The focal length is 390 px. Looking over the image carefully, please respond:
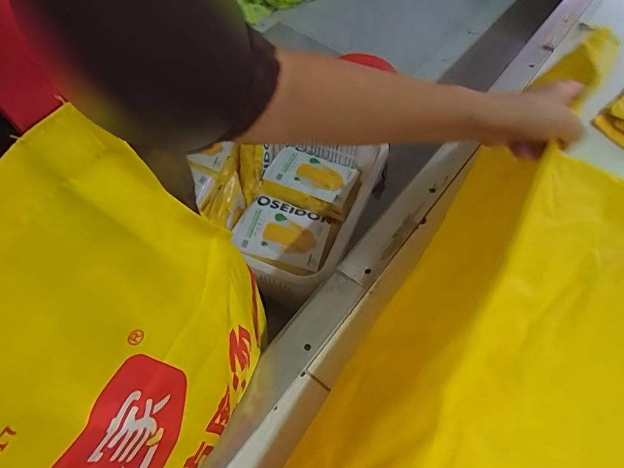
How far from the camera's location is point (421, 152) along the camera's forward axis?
140.8cm

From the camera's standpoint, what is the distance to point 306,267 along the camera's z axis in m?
1.11

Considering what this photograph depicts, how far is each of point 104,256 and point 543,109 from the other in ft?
1.27

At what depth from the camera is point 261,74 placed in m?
0.29

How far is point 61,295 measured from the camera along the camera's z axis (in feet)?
0.57

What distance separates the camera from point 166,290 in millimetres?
217

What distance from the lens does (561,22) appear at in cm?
81.0

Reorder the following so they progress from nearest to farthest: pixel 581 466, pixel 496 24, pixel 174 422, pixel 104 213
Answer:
pixel 104 213, pixel 174 422, pixel 581 466, pixel 496 24

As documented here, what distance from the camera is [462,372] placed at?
443 millimetres

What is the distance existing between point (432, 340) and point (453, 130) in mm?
199

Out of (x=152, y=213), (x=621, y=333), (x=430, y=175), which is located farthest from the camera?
(x=430, y=175)

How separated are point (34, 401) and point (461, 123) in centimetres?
37.5

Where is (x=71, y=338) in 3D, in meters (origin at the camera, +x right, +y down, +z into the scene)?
(-0.110, 0.048, 0.179)

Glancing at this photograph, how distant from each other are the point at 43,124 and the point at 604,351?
0.58 m

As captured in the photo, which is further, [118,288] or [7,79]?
[118,288]

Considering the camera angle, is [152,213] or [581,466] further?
[581,466]

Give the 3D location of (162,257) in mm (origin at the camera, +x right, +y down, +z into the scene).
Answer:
(-80, 13, 210)

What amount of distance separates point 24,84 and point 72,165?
34 mm

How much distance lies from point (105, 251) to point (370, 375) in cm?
26.2

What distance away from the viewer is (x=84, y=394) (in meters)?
0.19

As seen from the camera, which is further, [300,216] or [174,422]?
[300,216]

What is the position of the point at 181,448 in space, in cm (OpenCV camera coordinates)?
(-8.9, 14.7, 26.9)

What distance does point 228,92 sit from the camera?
0.29m
